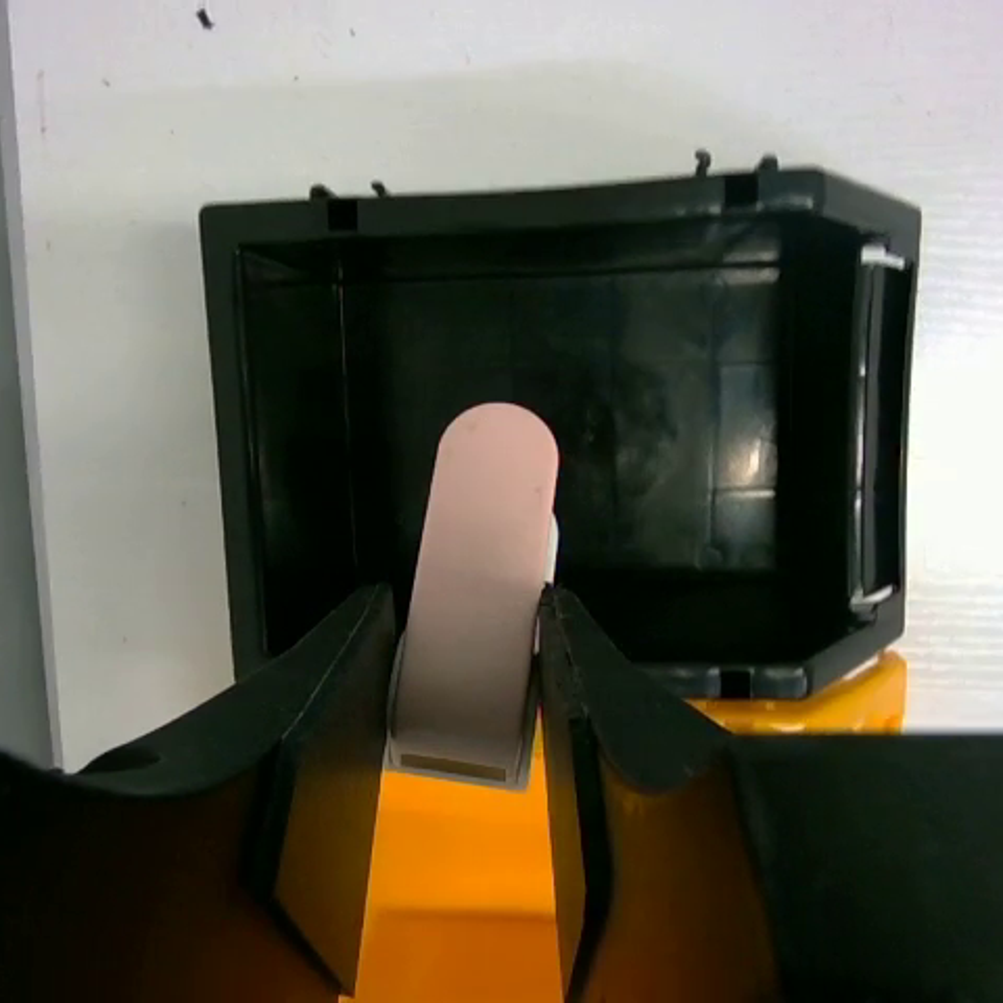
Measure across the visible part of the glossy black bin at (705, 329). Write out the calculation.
Actual size ≈ 17.8 cm
Edges: (218, 429), (905, 429)
Apparent size = 905 - 218 = 687 px
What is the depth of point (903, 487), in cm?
22.2
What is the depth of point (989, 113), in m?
0.237
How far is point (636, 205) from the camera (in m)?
0.178
